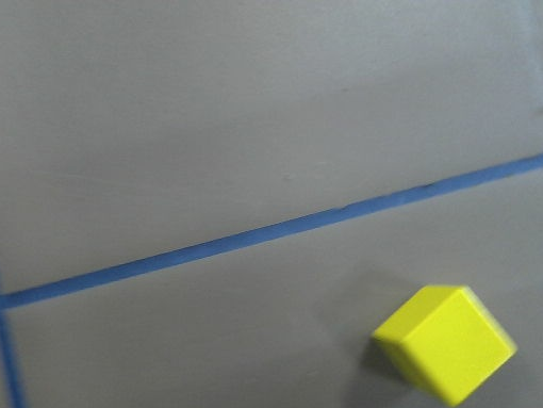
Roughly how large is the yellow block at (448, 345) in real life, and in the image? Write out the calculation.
True size: about 6.1 cm
Edges: (408, 300), (482, 382)
Size in pixels = sqrt((482 - 408)^2 + (382 - 300)^2) = 110 px
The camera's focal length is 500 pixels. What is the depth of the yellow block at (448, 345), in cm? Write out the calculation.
Depth = focal length * true size / size in pixels = 500 * 6.1 / 110 = 27.7 cm
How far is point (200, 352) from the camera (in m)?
0.294
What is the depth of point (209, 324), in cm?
29.5
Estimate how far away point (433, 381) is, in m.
0.254
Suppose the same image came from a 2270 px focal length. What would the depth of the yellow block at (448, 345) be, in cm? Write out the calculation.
Depth = focal length * true size / size in pixels = 2270 * 6.1 / 110 = 125.9 cm
